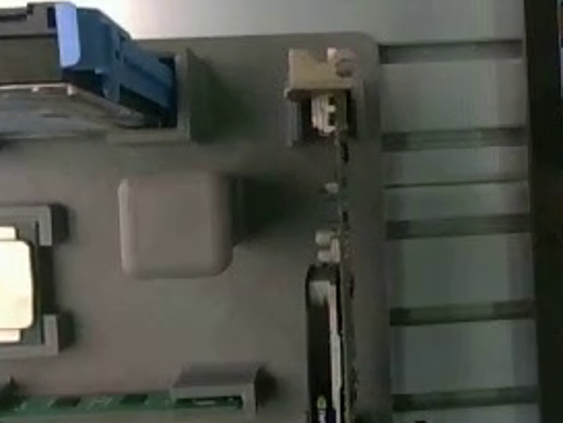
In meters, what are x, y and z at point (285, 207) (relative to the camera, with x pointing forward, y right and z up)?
(0.363, 0.002, 0.002)

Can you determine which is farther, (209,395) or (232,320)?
(232,320)

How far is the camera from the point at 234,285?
1.201 feet

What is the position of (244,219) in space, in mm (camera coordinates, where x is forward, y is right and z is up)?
(364, -16, -4)

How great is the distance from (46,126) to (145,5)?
0.09m

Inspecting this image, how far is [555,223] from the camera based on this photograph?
346 mm

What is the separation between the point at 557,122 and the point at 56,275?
229 mm

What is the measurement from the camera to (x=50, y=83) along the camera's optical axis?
21.5cm

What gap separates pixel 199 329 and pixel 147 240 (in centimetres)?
14.9

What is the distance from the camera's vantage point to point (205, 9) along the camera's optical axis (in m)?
0.37

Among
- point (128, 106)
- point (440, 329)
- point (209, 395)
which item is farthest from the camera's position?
point (440, 329)

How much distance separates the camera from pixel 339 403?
0.29 meters

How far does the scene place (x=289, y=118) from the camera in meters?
0.33

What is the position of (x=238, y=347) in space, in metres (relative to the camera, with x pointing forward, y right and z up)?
(0.367, -0.019, -0.061)

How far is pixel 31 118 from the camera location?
28.3cm

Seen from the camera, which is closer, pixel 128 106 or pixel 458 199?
pixel 128 106

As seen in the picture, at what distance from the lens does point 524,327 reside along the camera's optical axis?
1.192 feet

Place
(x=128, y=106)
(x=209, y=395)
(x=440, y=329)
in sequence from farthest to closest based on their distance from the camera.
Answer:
1. (x=440, y=329)
2. (x=209, y=395)
3. (x=128, y=106)

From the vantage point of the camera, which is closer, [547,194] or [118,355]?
[547,194]

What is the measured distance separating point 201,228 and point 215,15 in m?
0.17

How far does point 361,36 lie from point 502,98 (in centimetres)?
6.9

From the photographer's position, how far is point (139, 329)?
368 mm

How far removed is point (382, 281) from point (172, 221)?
0.16 m
